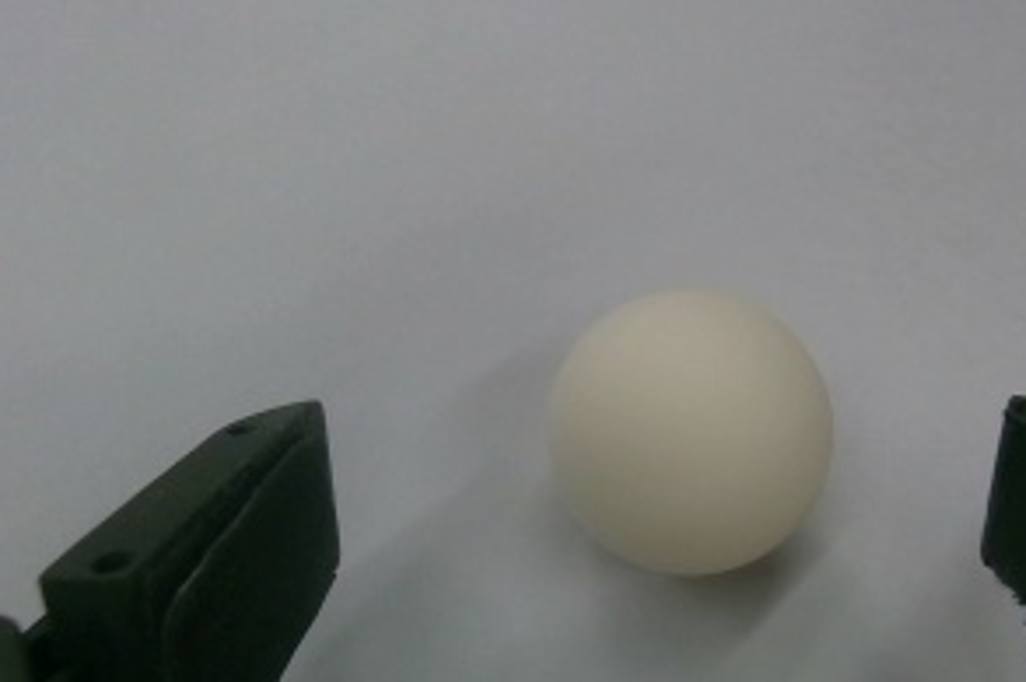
To grasp the ball, what opening width is needed? Use a full sentence.
The breadth of the ball is about 3.5cm.

The ball — depth? Use a full sentence.
The ball is at a depth of 8.9cm.

